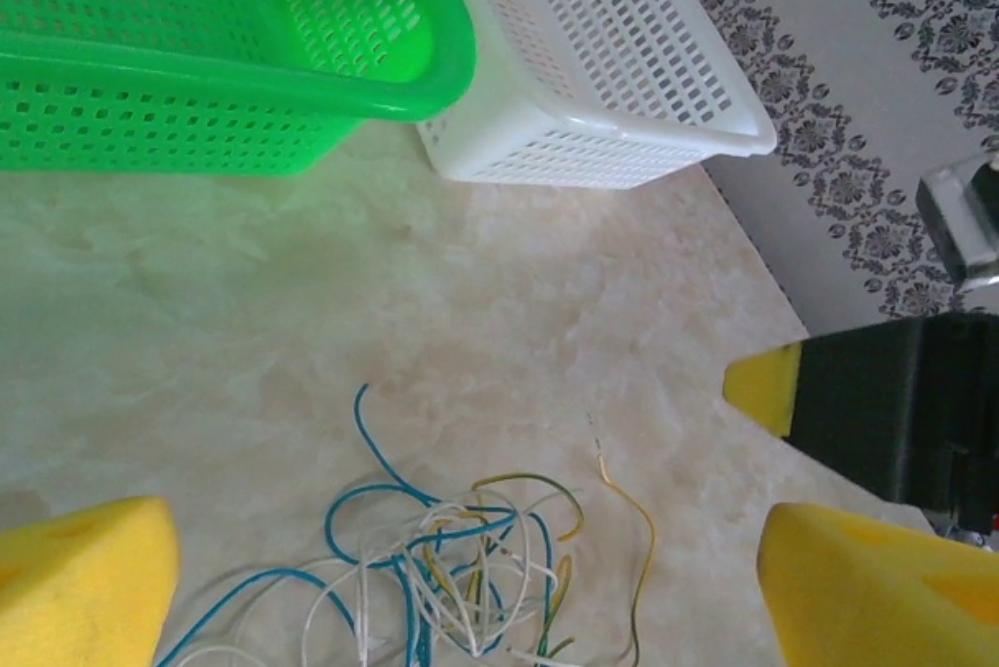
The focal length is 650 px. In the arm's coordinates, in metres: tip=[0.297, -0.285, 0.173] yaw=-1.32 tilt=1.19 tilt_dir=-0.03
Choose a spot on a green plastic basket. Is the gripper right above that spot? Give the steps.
Green plastic basket: pixel (219, 35)
Spot straight below the gripper: (170, 659)
Offset right in the picture ≈ -0.054 m (as if seen from straight overhead; perspective puts the point's pixel right of the landing spot)
Offset up in the picture ≈ 0.271 m
Picture right, in the arm's axes = (cos(yaw), sin(yaw)) = (cos(-1.32), sin(-1.32)) = (0.248, -0.969)
Picture up, in the arm's axes = (-sin(yaw), cos(yaw)) = (0.969, 0.248)
Move = offset right * picture right + offset up * picture up = -0.054 * (0.248, -0.969) + 0.271 * (0.969, 0.248) = (0.249, 0.120) m
New position = tip + move = (0.297, -0.285) + (0.249, 0.120) = (0.546, -0.165) m
Length of the move = sqrt(0.249^2 + 0.120^2) = 0.276 m
Lined up (within 0.02 m)? 0.276 >= 0.02, so no
